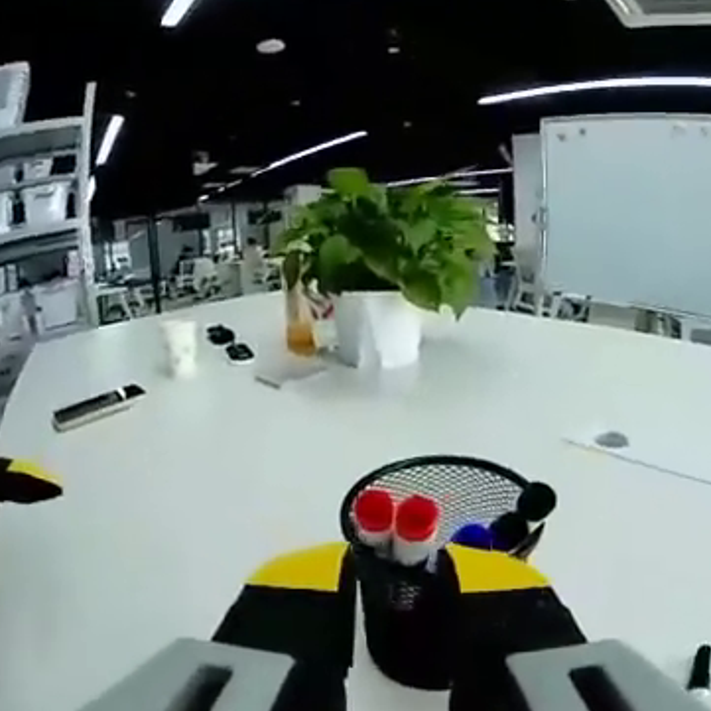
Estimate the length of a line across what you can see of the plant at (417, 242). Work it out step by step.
True size: about 32.6 cm
Opposite edges: (294, 220), (490, 255)
Apparent size = sqrt((490 - 294)^2 + (255 - 220)^2) = 199 px
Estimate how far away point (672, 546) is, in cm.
23.2
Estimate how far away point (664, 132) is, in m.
0.84
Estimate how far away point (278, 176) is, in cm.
508.0
